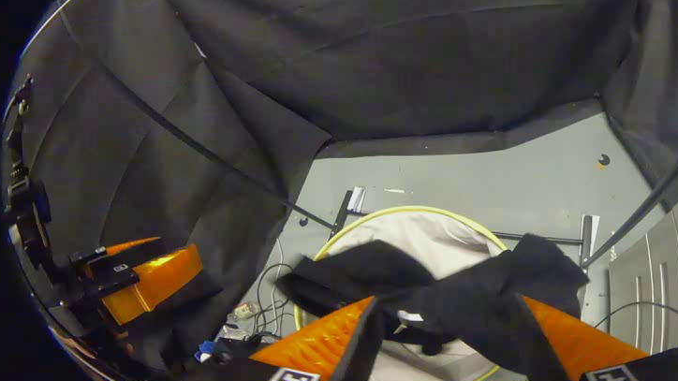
true distance pixel <525, 19> to pixel <443, 69>:
0.30 m
pixel <443, 69> camera distance:
0.77 m
pixel <326, 14> distance to camera:
0.73 m
pixel <333, 184> z distance from camera:
1.22 m
